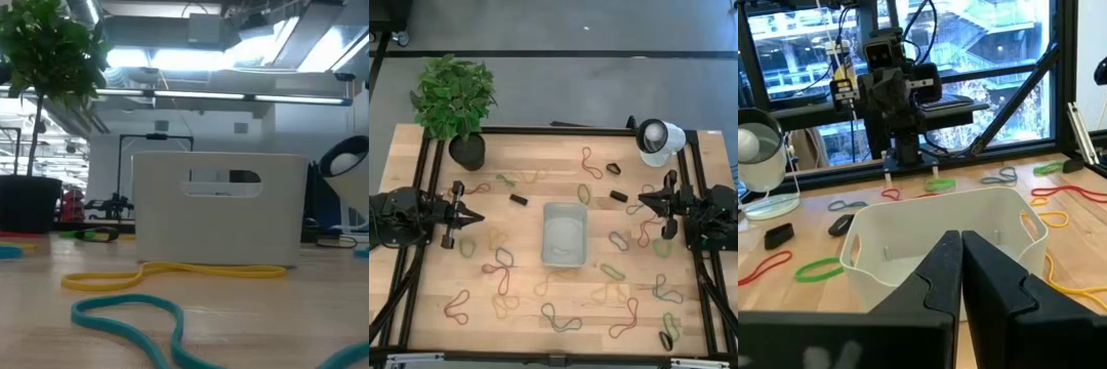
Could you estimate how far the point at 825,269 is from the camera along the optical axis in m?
0.438

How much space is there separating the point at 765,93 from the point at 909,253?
73.5 centimetres

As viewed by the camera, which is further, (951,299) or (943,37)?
(943,37)

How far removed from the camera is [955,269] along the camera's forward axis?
2.95 inches

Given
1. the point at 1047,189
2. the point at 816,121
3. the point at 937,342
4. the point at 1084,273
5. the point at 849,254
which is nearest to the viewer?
the point at 937,342

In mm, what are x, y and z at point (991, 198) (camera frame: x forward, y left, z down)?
(409, -86, 17)

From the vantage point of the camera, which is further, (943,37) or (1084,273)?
(943,37)

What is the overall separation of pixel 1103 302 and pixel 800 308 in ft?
1.038

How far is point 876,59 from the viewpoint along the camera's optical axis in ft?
1.857

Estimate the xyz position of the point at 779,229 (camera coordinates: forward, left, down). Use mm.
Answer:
(543, 232, 72)

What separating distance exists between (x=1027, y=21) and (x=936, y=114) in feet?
6.757

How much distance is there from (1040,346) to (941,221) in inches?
14.51

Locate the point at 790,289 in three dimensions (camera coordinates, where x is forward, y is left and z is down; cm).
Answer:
(40.6, 16.1, 12.8)

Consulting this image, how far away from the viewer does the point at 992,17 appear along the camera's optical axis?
2.579 meters

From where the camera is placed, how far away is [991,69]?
2714 millimetres

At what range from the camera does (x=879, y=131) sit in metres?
1.075

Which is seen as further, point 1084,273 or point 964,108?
point 964,108

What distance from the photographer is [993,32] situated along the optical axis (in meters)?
2.622

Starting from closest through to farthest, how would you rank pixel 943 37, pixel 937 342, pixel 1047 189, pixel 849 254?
1. pixel 937 342
2. pixel 849 254
3. pixel 1047 189
4. pixel 943 37

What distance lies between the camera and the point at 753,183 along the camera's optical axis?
0.648 m

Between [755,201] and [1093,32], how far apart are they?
2.161m

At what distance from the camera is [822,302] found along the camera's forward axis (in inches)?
14.71

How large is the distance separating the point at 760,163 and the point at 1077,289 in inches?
22.13
